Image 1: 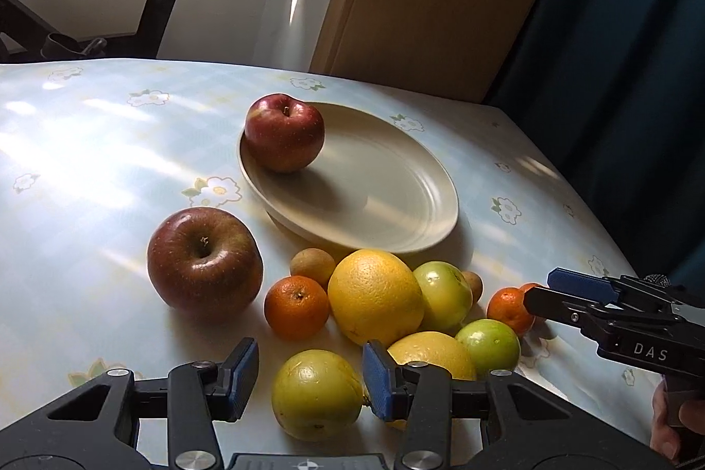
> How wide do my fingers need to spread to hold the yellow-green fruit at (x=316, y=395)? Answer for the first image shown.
4.5 cm.
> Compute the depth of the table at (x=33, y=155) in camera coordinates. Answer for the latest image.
27.3 cm.
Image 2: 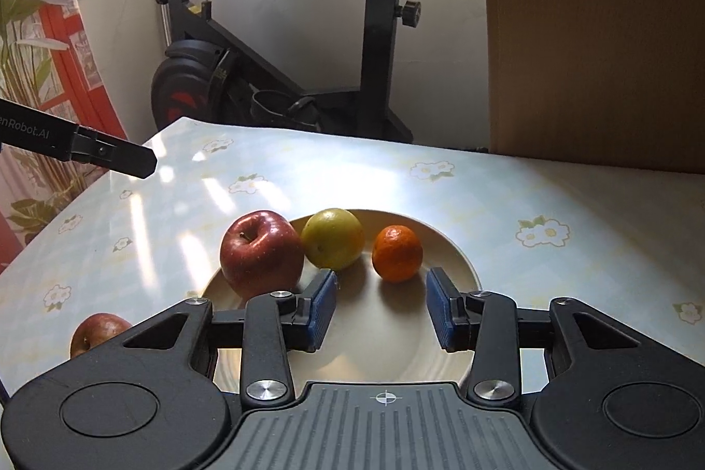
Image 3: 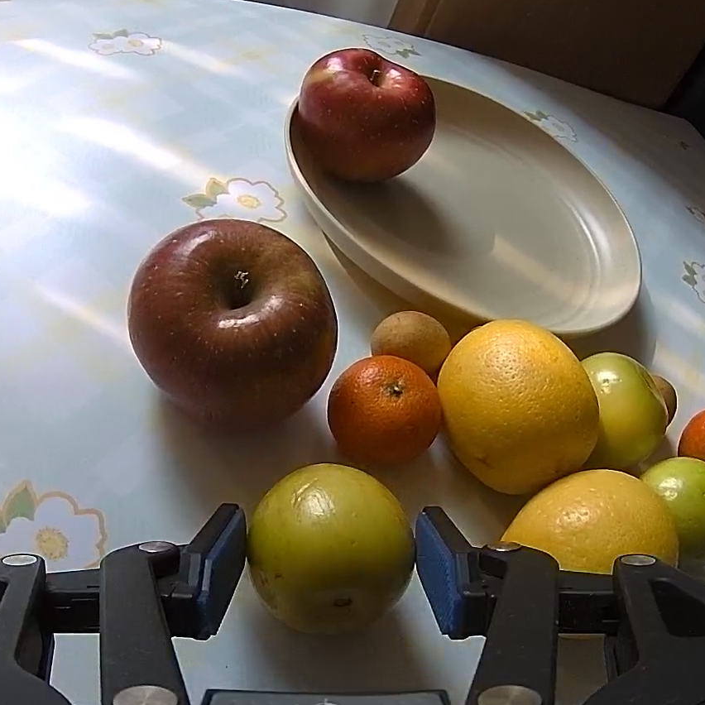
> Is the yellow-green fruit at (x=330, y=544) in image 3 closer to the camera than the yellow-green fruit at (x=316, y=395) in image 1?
Yep.
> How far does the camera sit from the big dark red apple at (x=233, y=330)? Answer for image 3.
16.8 cm.
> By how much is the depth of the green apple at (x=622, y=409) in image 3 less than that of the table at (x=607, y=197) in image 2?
10.7 cm.
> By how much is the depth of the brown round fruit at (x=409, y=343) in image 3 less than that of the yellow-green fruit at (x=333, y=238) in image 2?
4.7 cm.
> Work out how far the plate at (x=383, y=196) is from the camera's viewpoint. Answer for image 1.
34.2 cm.
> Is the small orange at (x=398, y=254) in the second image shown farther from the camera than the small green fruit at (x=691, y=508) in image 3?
Yep.
